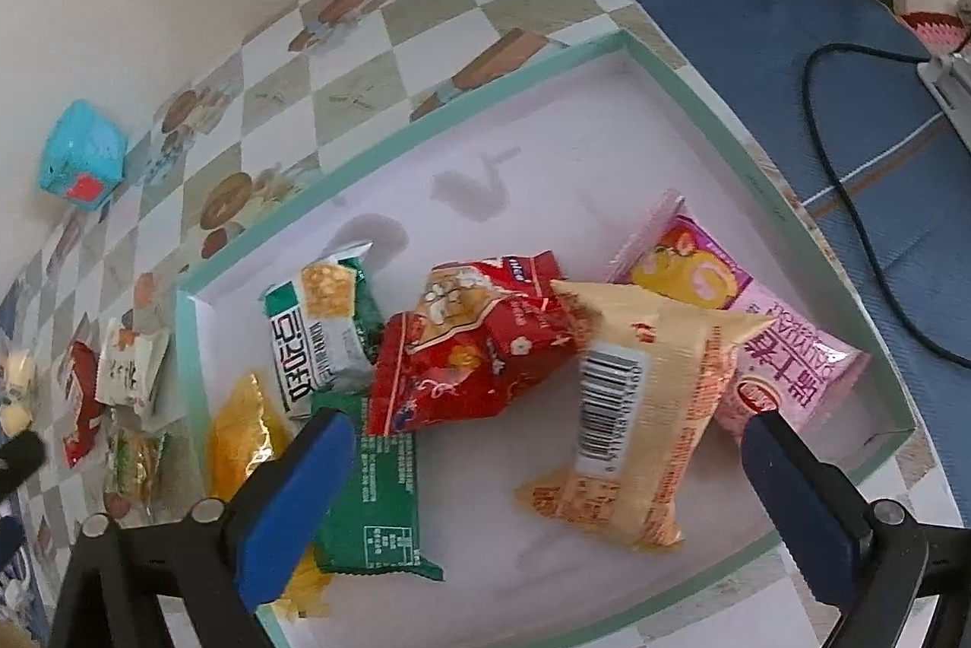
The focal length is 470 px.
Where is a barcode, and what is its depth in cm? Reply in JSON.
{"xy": [613, 375], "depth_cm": 12.4}
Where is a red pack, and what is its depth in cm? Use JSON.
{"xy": [487, 330], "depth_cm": 15.4}
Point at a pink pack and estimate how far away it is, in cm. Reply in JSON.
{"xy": [791, 364], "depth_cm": 14.1}
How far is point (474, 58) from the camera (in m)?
0.263
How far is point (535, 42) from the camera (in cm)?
25.8
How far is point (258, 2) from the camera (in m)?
0.325
